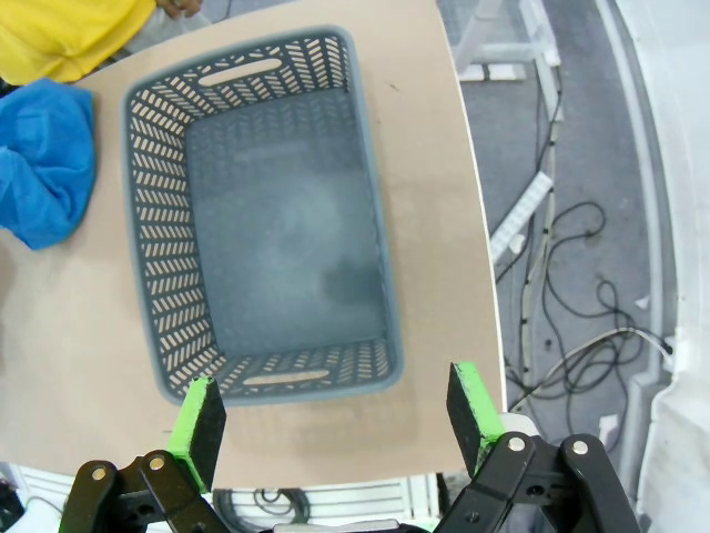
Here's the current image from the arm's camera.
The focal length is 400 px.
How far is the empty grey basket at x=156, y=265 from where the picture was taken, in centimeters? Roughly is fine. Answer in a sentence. In camera coordinates, the empty grey basket at x=156, y=265 has a depth of 35 cm.
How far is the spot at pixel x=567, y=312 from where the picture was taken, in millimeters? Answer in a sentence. The estimated depth of the spot at pixel x=567, y=312 from the camera is 1280 mm.
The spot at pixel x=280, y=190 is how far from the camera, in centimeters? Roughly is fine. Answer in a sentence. Seen from the camera, the spot at pixel x=280, y=190 lies at a depth of 43 cm.
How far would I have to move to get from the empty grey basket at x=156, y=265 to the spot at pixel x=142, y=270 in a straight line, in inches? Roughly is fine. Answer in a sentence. distance from the empty grey basket at x=156, y=265 to the spot at pixel x=142, y=270 is roughly 1 in
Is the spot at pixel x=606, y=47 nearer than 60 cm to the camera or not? No.
